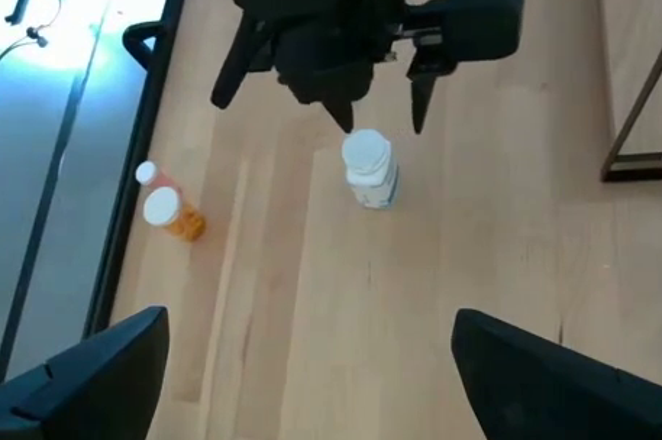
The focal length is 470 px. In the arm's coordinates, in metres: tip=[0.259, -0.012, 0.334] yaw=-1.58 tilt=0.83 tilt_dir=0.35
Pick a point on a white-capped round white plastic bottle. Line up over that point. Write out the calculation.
White-capped round white plastic bottle: pixel (371, 165)
Spot straight below the gripper: (424, 426)
Error right in the image ≈ -0.011 m
Error up in the image ≈ 0.215 m
Image right, in the arm's axes = (cos(yaw), sin(yaw)) = (cos(-1.58), sin(-1.58)) = (-0.009, -1.000)
Image up, in the arm's axes = (-sin(yaw), cos(yaw)) = (1.000, -0.009)
Move = error right × image right + error up × image up = -0.011 × (-0.009, -1.000) + 0.215 × (1.000, -0.009) = (0.215, 0.009) m
New position = tip + move = (0.259, -0.012) + (0.215, 0.009) = (0.474, -0.003) m
Distance to move = √(0.215² + 0.009²) = 0.215 m
Already lined up (within 0.02 m)? 0.215 ≥ 0.02, so no
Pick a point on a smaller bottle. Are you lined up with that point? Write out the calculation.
Smaller bottle: pixel (168, 212)
Spot straight below the gripper: (424, 426)
Error right in the image ≈ -0.233 m
Error up in the image ≈ 0.222 m
Image right, in the arm's axes = (cos(yaw), sin(yaw)) = (cos(-1.58), sin(-1.58)) = (-0.009, -1.000)
Image up, in the arm's axes = (-sin(yaw), cos(yaw)) = (1.000, -0.009)
Move = error right × image right + error up × image up = -0.233 × (-0.009, -1.000) + 0.222 × (1.000, -0.009) = (0.224, 0.231) m
New position = tip + move = (0.259, -0.012) + (0.224, 0.231) = (0.483, 0.219) m
Distance to move = √(0.224² + 0.231²) = 0.322 m
Lined up (within 0.02 m)? 0.322 ≥ 0.02, so no
